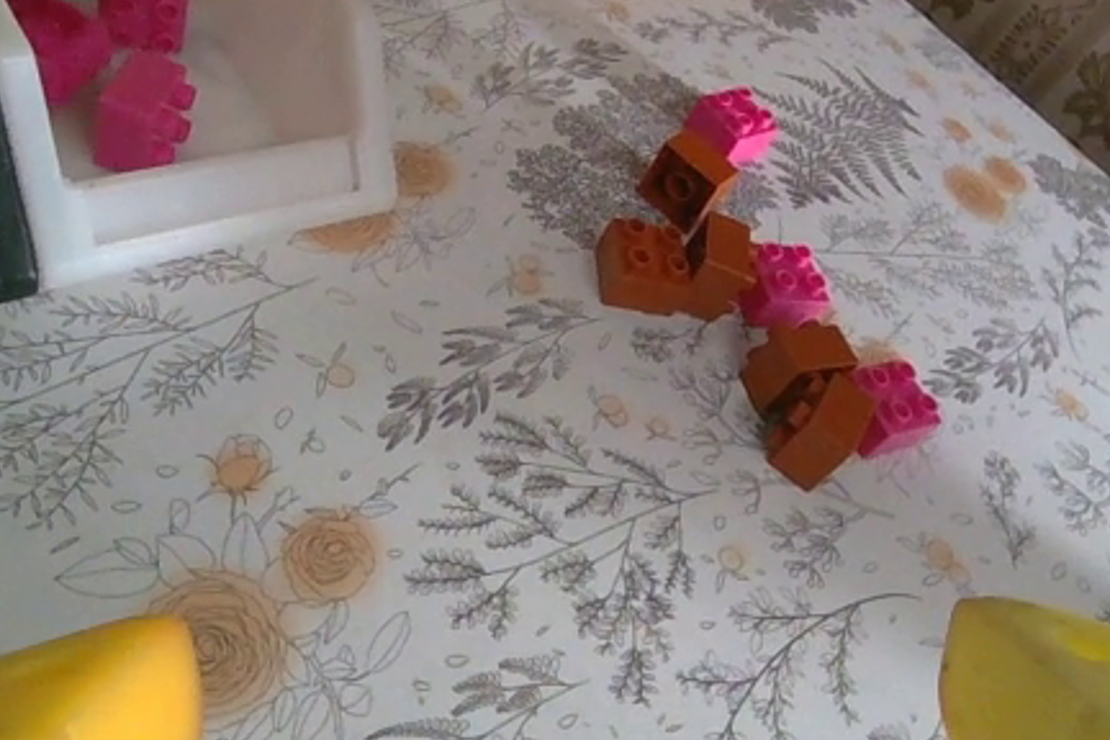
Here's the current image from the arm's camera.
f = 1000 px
true width of the orange-brown brick at (641, 265) - 3.6 centimetres
the orange-brown brick at (641, 265) vs the pink lego at (728, 122) nearer camera - The orange-brown brick
